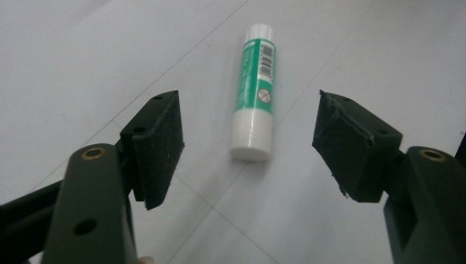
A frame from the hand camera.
the glue stick at 253,92 aperture needed:
22 mm
